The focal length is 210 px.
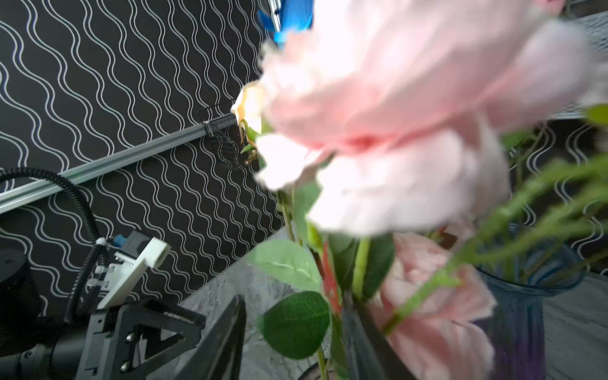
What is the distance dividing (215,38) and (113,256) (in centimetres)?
57.6

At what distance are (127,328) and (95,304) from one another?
0.280 ft

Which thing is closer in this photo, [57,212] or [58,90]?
[58,90]

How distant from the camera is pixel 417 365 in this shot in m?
0.089

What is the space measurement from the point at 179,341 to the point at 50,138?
49.2 centimetres

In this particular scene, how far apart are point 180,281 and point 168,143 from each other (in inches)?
15.14

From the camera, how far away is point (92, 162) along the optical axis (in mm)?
455

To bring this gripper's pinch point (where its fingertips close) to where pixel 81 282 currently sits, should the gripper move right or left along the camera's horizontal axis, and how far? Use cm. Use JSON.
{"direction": "left", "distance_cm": 21.5}

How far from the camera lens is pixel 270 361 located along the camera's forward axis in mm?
410

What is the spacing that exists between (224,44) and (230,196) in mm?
422

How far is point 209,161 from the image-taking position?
2.090 ft

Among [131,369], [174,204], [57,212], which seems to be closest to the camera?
[131,369]

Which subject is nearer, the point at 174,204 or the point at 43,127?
the point at 43,127

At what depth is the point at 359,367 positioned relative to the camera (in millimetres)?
75

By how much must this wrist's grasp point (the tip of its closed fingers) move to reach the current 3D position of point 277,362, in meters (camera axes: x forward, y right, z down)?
(0.311, -0.034, 0.263)

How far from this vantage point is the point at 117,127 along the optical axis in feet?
1.613

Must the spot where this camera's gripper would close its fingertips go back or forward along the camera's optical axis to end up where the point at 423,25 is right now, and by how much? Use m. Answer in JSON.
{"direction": "back", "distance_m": 0.047}

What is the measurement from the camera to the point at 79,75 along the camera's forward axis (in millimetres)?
439

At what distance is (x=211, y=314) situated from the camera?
0.541 meters

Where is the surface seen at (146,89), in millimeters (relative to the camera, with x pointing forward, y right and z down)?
(514, -361, -220)

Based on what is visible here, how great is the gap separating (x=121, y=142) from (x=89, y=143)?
2.21 inches

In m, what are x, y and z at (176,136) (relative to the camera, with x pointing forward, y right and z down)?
(0.546, -0.306, -0.120)

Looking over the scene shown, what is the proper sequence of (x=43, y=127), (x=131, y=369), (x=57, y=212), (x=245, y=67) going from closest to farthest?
(x=131, y=369)
(x=43, y=127)
(x=57, y=212)
(x=245, y=67)

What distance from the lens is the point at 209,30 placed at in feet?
1.909

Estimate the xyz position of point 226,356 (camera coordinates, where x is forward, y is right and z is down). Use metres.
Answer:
(0.066, -0.021, 0.049)

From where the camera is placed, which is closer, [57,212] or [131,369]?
[131,369]

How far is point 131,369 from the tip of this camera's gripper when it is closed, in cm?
20.9
